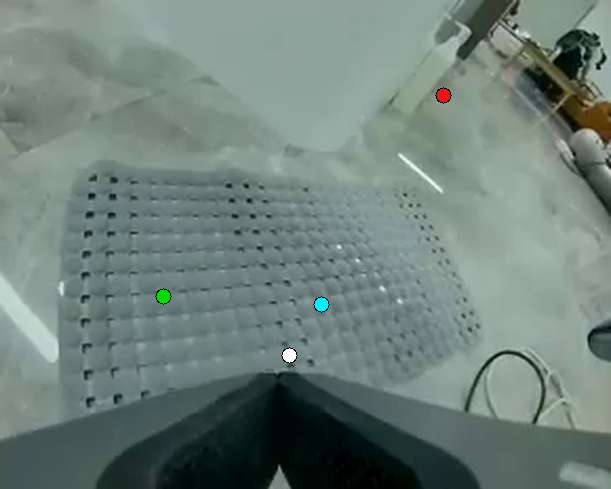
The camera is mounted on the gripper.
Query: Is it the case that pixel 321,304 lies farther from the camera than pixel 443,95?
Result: No.
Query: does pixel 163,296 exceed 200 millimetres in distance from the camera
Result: Yes.
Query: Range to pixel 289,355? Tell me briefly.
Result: Around 379 millimetres.
